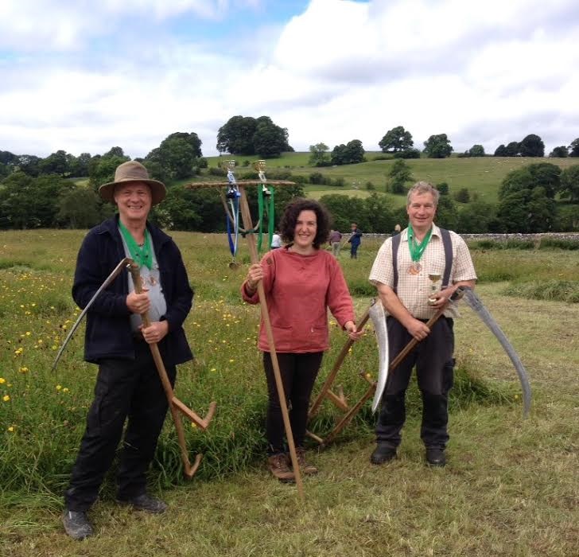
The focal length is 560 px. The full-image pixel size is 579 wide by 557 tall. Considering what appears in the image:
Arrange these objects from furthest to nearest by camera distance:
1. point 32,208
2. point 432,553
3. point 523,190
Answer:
1. point 523,190
2. point 32,208
3. point 432,553

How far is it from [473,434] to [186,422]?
2.45 m

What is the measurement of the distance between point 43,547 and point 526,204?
66.1 m

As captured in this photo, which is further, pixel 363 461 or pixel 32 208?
pixel 32 208

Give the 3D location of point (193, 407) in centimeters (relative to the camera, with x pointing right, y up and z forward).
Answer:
(-74, -99, 427)

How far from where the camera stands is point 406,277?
12.7ft

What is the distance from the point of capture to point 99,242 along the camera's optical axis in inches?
123

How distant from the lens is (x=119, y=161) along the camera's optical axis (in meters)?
65.3

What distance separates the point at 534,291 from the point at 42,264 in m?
13.4

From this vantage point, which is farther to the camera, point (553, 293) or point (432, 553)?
point (553, 293)

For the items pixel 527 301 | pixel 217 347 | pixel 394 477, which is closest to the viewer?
pixel 394 477

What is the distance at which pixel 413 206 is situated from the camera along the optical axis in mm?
3844

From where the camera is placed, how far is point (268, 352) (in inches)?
152

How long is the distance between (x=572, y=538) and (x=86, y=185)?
7274cm

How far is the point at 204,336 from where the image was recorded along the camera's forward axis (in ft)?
20.3

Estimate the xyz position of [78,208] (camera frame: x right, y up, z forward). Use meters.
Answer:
(-17.80, 5.93, 46.78)

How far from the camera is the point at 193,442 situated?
4.01 meters

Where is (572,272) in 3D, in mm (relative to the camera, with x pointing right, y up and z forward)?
(8134, 172, 15969)

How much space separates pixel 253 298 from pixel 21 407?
70.1 inches

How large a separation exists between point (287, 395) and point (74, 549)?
5.25ft

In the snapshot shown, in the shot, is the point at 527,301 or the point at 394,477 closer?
the point at 394,477

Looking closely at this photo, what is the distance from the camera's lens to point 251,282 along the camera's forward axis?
11.8 ft

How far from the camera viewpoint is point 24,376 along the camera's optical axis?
4.30m
